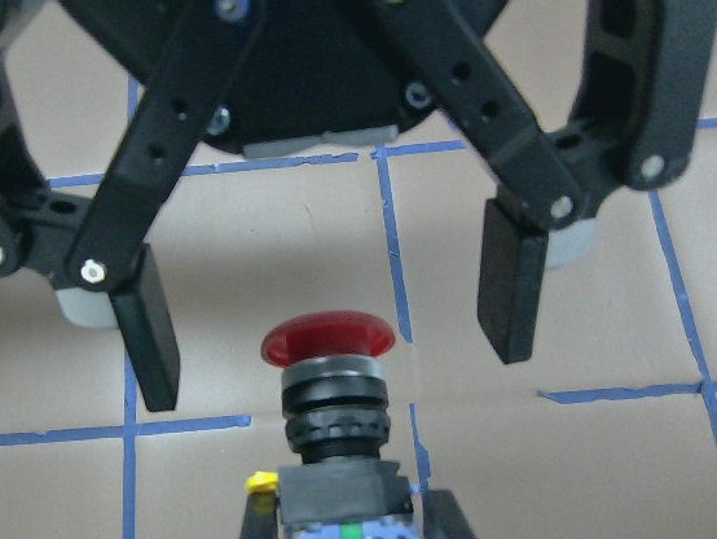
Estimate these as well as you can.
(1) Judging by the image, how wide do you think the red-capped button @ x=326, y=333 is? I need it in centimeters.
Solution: ~1.1 cm.
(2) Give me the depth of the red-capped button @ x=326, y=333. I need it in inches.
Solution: ~6.3 in.
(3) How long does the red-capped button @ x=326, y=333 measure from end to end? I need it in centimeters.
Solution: ~3.6 cm.
